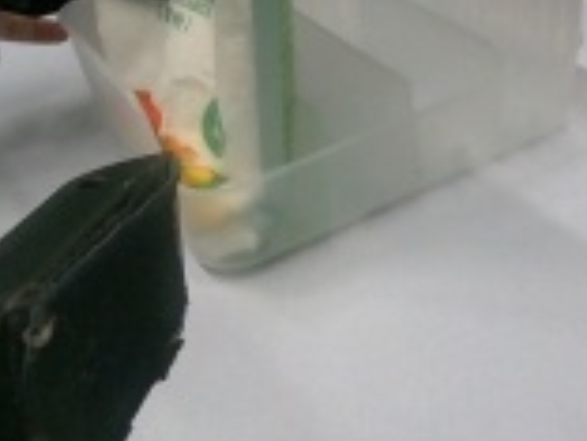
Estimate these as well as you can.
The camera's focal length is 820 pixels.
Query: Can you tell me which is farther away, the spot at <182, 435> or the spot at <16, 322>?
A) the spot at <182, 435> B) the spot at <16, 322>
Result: A) the spot at <182, 435>
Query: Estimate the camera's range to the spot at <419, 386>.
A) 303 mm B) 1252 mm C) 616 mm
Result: A) 303 mm
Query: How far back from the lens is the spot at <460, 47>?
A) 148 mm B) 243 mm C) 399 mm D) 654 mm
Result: C) 399 mm
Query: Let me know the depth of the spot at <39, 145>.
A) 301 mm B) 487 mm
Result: B) 487 mm
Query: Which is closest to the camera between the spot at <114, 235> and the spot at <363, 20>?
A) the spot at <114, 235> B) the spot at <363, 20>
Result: A) the spot at <114, 235>
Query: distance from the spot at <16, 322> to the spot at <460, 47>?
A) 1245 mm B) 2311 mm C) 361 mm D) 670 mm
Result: C) 361 mm
